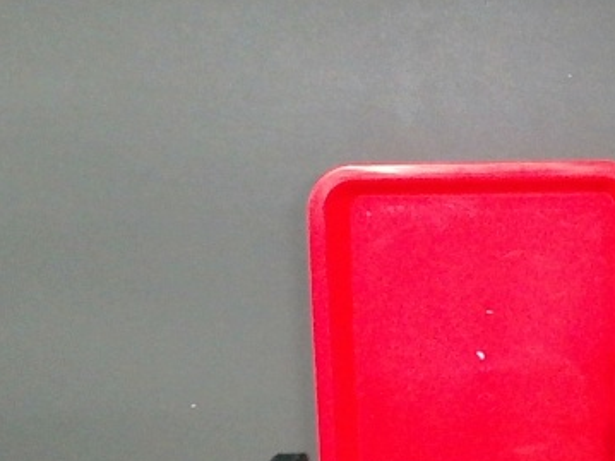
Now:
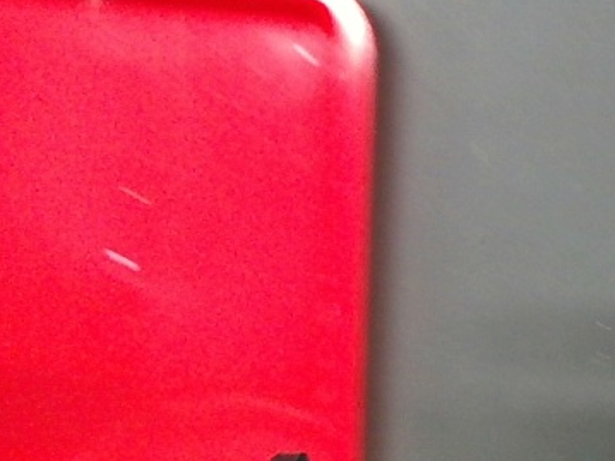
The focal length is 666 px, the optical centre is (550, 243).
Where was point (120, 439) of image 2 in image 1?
out of view
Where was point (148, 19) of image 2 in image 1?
[498, 200]
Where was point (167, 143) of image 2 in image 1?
[511, 276]
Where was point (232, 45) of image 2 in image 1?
[552, 211]
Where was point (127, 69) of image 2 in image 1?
[485, 232]
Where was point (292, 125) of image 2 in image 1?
[592, 258]
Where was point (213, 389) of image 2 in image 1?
[543, 437]
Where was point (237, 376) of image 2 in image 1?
[559, 427]
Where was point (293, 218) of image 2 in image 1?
[595, 318]
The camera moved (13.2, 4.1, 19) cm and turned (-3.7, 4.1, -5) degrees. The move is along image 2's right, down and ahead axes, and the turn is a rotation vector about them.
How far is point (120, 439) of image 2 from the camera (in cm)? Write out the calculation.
Match in image 1: out of view, so can't triangulate
Depth by eye ≈ 37.6 cm
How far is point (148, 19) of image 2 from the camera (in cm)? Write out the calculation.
Match in image 1: (498, 200)
Lens distortion: small
With the camera's turn undone = (498, 200) rotated by (3.7, -4.1, 5) degrees = (455, 150)
Disparity in x = 455 - 148 = 307 px
Pixels from centre = 455 - 550 = -95 px
Depth = (focal length * move right - pixels from centre * move ahead) / disparity = (666 * 13.2 - (-95) * 19) / 307 = (8791.2 - (-1805)) / 307 = 10596.2 / 307 = 34.5 cm
